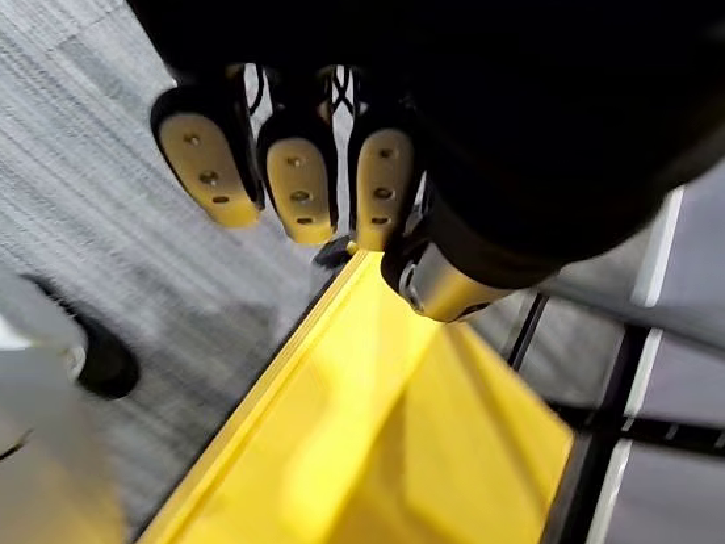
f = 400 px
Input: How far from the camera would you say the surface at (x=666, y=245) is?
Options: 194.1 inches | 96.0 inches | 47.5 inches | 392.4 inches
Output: 47.5 inches
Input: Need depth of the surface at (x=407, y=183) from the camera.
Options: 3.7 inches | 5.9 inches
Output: 3.7 inches
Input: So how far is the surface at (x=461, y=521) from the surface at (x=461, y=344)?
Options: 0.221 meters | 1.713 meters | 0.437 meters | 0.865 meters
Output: 0.221 meters
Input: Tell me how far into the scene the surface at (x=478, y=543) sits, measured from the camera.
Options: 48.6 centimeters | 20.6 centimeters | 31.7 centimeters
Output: 48.6 centimeters
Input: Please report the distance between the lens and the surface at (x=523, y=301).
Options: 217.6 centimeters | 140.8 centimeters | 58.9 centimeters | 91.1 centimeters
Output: 91.1 centimeters
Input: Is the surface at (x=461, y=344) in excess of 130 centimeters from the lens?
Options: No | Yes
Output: No
